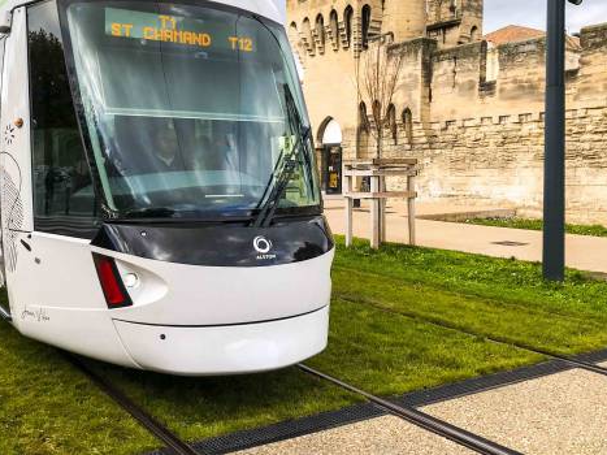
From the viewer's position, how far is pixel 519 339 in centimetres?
614

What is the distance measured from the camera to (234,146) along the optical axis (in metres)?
4.52

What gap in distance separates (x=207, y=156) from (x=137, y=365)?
1.38m

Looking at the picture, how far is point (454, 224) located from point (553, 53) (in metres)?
9.20

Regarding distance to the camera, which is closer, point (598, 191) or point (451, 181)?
point (598, 191)

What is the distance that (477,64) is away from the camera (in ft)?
74.6

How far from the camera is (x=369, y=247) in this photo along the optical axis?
481 inches

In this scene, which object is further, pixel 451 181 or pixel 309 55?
pixel 309 55

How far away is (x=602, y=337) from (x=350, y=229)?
677 cm

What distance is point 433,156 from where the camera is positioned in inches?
971

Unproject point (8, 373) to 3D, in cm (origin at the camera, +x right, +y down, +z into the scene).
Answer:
(-213, 106, 492)

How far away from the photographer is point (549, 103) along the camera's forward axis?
8.68 meters

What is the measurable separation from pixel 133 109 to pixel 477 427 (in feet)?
9.27

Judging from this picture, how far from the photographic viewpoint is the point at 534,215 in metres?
20.8

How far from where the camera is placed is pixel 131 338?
159 inches

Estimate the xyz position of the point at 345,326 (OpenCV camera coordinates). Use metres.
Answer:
(0.39, 0.94, 6.53)

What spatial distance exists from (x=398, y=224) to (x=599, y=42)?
7430mm

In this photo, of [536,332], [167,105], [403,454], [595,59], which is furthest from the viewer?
[595,59]

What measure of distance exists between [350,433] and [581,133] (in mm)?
17341

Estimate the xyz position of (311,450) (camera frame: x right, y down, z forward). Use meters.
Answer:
(0.04, 1.19, 3.66)

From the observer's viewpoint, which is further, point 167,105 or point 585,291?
point 585,291

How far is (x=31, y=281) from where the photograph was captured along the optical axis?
458cm

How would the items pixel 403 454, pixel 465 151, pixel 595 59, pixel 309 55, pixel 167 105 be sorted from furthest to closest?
pixel 309 55
pixel 465 151
pixel 595 59
pixel 167 105
pixel 403 454
